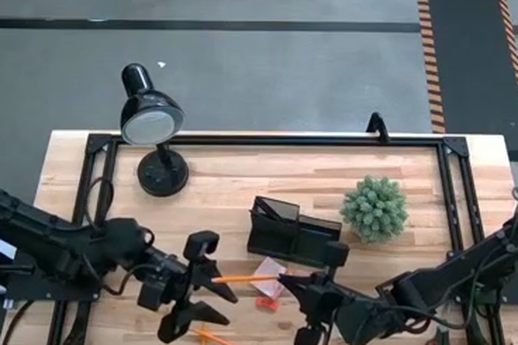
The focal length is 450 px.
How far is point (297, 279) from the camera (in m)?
0.77
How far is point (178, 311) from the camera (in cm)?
70.0
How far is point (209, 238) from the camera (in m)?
0.68
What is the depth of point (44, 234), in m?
0.70
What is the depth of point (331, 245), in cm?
73.1
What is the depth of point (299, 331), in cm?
74.3
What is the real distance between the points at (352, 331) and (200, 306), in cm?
24.4
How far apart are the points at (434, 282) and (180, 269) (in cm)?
38.7
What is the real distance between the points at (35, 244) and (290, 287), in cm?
48.8
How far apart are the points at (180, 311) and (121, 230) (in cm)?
15.3
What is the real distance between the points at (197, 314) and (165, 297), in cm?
5.7
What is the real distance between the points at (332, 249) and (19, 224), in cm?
49.2
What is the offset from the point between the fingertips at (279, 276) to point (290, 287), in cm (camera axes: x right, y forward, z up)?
1.9, -2.3, -1.6
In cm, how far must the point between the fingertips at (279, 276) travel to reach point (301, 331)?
10.8
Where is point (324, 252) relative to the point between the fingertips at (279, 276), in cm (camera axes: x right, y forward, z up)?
7.2, -6.6, 4.9
